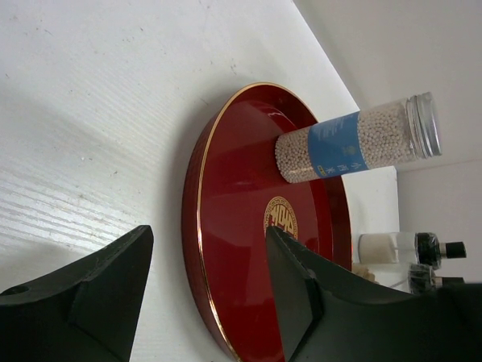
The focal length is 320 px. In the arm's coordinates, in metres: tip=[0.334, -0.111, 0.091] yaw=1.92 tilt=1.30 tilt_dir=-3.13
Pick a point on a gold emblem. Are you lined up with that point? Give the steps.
Gold emblem: pixel (278, 215)
Spot straight below the gripper: (119, 244)
Error right in the image ≈ 0.187 m
Error up in the image ≈ 0.046 m
Image right, in the arm's axes = (cos(yaw), sin(yaw)) = (cos(1.92), sin(1.92)) = (-0.342, 0.940)
Image up, in the arm's axes = (-sin(yaw), cos(yaw)) = (-0.940, -0.342)
Move = error right × image right + error up × image up = 0.187 × (-0.342, 0.940) + 0.046 × (-0.940, -0.342) = (-0.107, 0.160) m
Target = tip + move = (0.334, -0.111) + (-0.107, 0.160) = (0.227, 0.049) m
Length of the move = √((-0.107)² + 0.160²) = 0.192 m
Lined up (within 0.02 m)? 0.192 ≥ 0.02, so no
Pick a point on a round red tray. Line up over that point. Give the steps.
Round red tray: pixel (237, 193)
Spot straight below the gripper: (119, 244)
Error right in the image ≈ 0.115 m
Error up in the image ≈ 0.055 m
Image right, in the arm's axes = (cos(yaw), sin(yaw)) = (cos(1.92), sin(1.92)) = (-0.342, 0.940)
Image up, in the arm's axes = (-sin(yaw), cos(yaw)) = (-0.940, -0.342)
Move = error right × image right + error up × image up = 0.115 × (-0.342, 0.940) + 0.055 × (-0.940, -0.342) = (-0.091, 0.089) m
Target = tip + move = (0.334, -0.111) + (-0.091, 0.089) = (0.243, -0.022) m
Length of the move = √((-0.091)² + 0.089²) = 0.127 m
Lined up already (within 0.02 m)? 0.127 ≥ 0.02, so no
